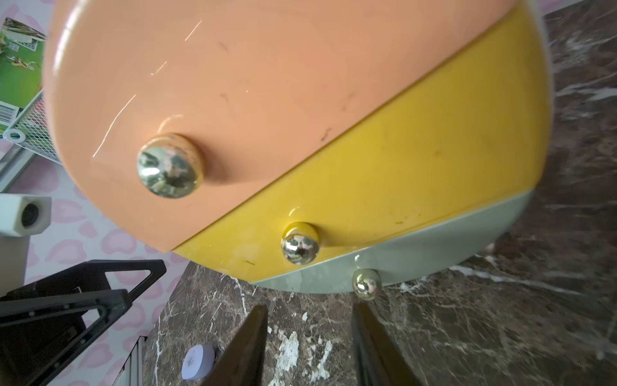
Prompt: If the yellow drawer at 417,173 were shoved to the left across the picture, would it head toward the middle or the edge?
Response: The middle.

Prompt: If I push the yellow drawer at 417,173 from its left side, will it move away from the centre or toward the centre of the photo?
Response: Away from the centre.

